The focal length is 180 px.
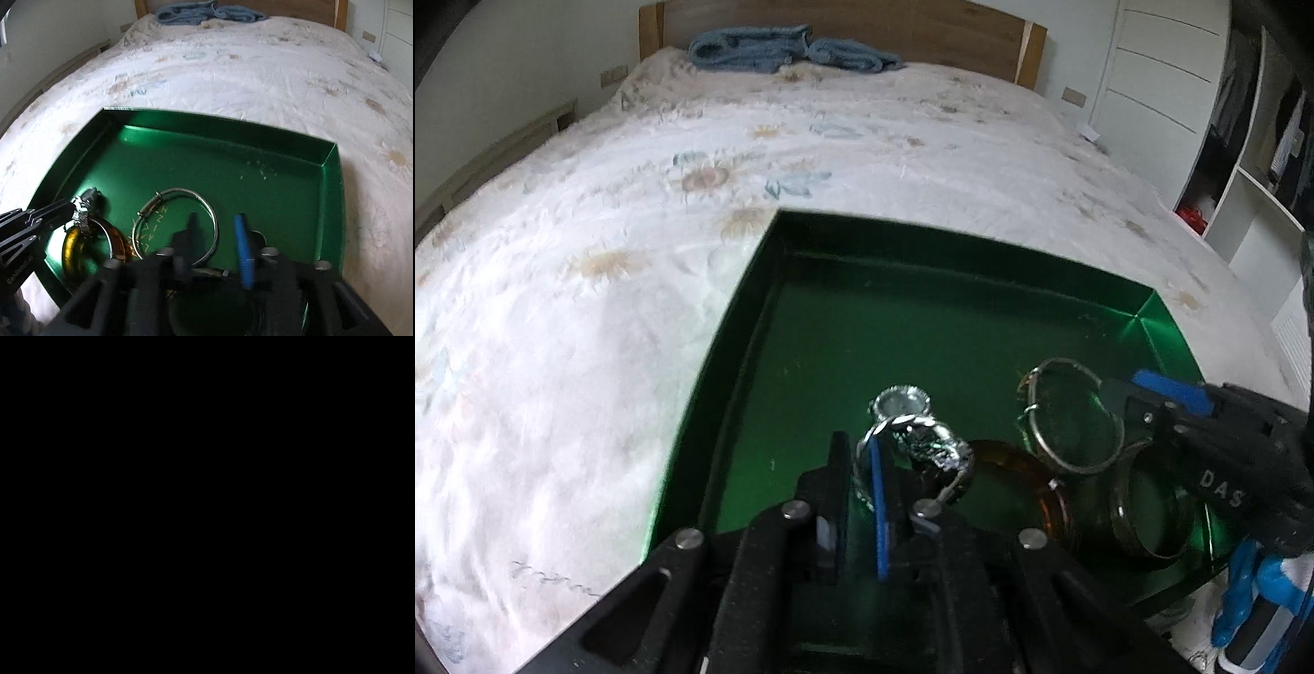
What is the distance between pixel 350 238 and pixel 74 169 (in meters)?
0.317

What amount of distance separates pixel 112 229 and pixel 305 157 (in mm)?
191

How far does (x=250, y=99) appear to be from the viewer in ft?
0.789

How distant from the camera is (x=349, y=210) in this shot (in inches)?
4.63

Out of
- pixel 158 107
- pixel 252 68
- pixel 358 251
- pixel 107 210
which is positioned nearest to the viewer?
pixel 358 251

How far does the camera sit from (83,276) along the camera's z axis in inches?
4.24

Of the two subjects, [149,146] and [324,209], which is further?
[149,146]

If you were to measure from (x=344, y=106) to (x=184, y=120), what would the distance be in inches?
10.29

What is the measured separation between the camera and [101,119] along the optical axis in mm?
221

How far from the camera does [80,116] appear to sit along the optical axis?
0.293 meters

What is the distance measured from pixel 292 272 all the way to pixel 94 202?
0.561 ft

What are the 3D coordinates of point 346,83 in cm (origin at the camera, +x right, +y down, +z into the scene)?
(31.9, -20.0, 27.9)

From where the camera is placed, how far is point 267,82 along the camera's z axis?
10.82 inches

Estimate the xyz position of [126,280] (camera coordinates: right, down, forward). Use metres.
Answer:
(-0.040, 0.054, 0.068)

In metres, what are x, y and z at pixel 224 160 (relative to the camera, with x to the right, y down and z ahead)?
(0.017, -0.008, 0.174)

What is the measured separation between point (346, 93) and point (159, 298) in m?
0.404

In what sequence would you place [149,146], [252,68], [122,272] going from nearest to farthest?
[122,272] → [149,146] → [252,68]

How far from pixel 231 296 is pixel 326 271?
0.068 meters

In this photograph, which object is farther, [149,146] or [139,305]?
[149,146]

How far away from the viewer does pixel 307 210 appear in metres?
0.132

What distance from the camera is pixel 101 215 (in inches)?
5.84

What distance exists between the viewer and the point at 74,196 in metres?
0.165

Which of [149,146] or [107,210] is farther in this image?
[149,146]
